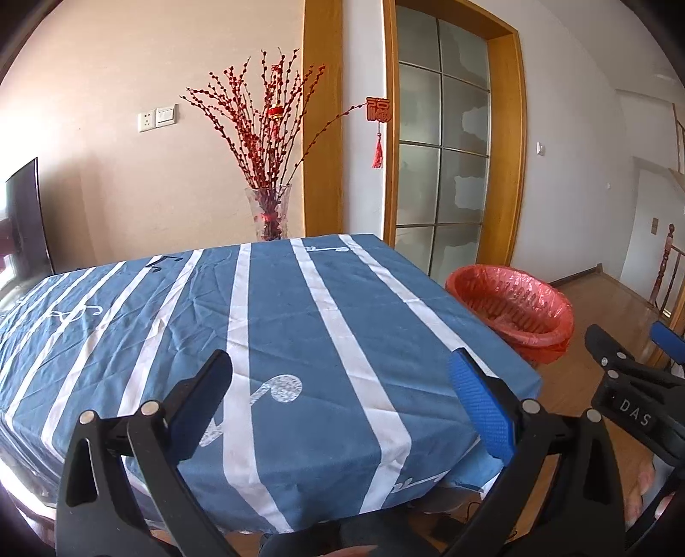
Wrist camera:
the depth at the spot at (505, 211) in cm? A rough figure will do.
147 cm
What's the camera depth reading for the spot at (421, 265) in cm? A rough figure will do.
173 cm
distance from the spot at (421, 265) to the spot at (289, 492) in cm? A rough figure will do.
169 cm
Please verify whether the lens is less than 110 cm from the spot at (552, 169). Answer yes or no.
no
